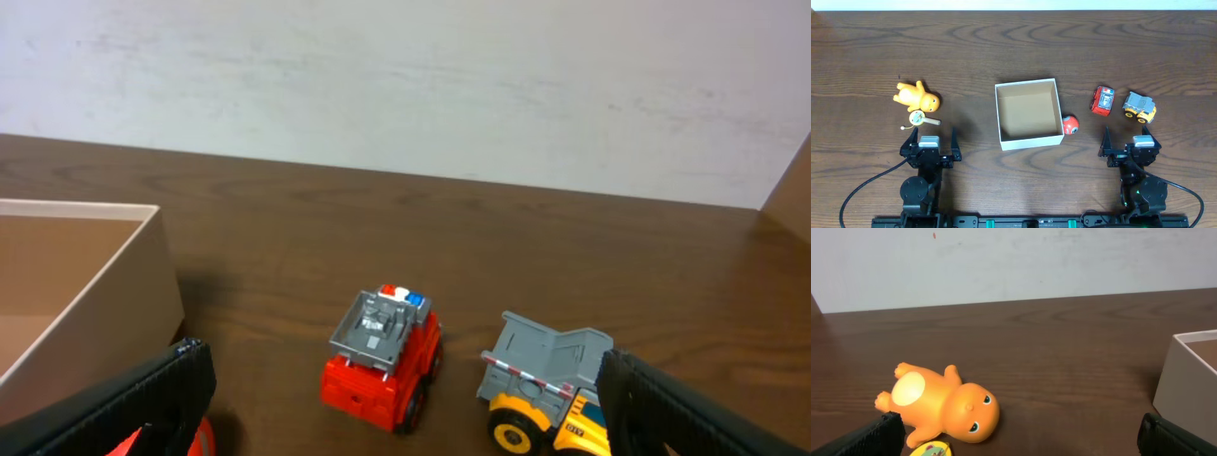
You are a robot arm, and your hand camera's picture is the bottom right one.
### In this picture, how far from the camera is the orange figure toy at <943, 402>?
26.8cm.

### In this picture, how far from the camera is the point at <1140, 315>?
49.5cm.

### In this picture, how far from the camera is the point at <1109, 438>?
27.2cm.

